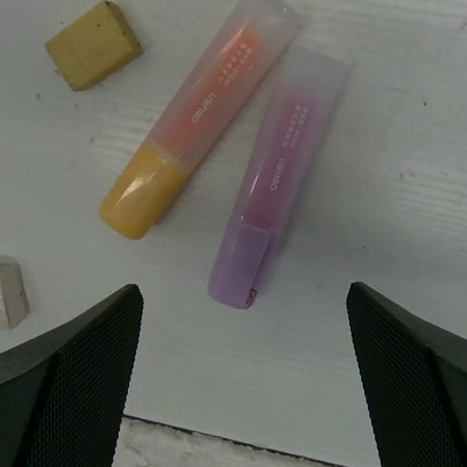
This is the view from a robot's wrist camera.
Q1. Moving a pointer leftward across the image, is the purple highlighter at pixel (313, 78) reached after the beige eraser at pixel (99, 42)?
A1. No

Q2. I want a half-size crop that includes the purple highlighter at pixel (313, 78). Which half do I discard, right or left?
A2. Left

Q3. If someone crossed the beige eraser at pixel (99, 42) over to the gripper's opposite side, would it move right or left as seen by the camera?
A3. Right

